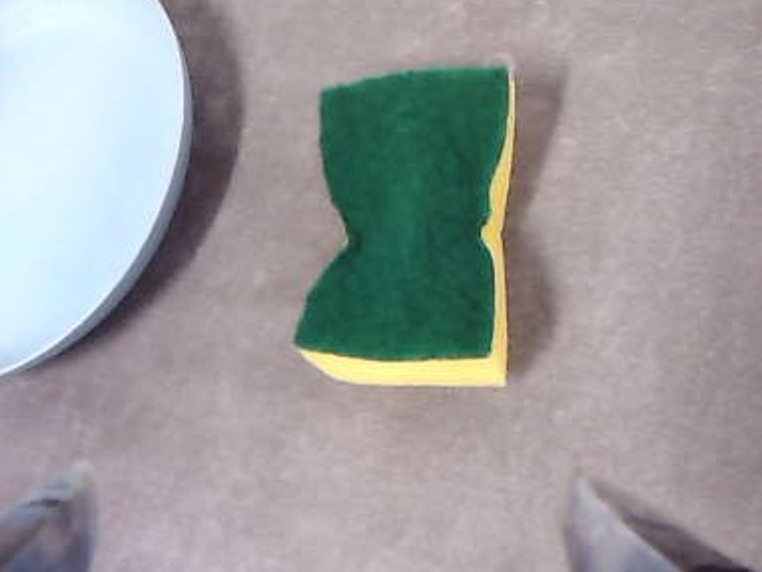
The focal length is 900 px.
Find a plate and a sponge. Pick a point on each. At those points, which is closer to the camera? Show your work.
Plate: at (4, 182), depth: about 41.2 cm
Sponge: at (407, 311), depth: about 27.9 cm
Comparison: 27.9 < 41.2
Closer: sponge
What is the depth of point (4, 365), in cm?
36.1
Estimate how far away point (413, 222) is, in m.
0.291
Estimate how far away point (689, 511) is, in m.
0.263
